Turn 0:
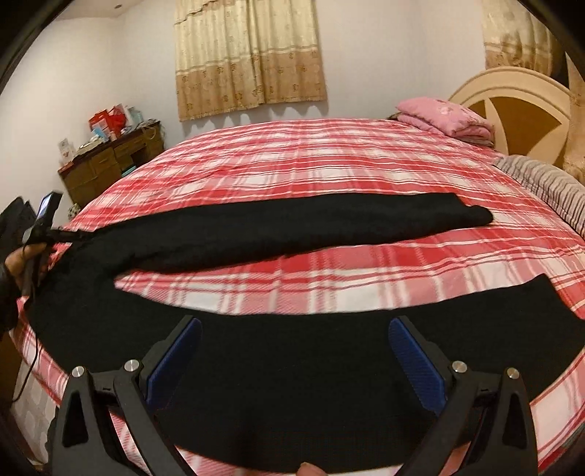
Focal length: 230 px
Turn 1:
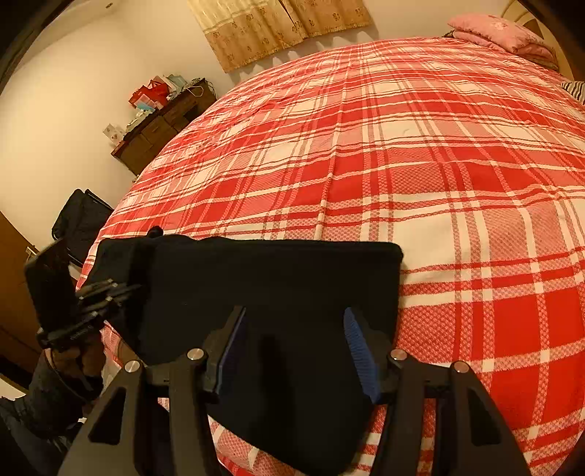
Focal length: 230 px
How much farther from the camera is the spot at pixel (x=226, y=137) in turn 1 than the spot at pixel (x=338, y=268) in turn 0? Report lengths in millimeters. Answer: 197 mm
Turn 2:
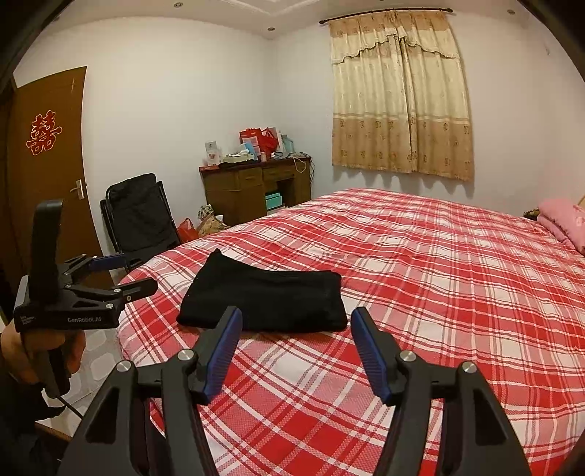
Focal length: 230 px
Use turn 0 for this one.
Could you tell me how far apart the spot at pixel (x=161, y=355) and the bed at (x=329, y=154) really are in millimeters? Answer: 599 mm
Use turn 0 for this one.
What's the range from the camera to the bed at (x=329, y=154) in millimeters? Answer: 565 mm
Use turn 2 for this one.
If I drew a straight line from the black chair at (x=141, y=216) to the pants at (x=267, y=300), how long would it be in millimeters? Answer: 1819 mm
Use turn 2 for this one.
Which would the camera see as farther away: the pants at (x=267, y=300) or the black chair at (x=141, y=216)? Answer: The black chair
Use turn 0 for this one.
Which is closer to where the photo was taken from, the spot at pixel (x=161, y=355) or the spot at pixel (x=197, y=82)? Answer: The spot at pixel (x=161, y=355)
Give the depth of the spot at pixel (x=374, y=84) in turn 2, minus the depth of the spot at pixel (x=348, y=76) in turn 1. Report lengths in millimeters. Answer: 1331 mm
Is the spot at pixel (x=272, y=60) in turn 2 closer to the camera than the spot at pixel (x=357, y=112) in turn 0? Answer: No
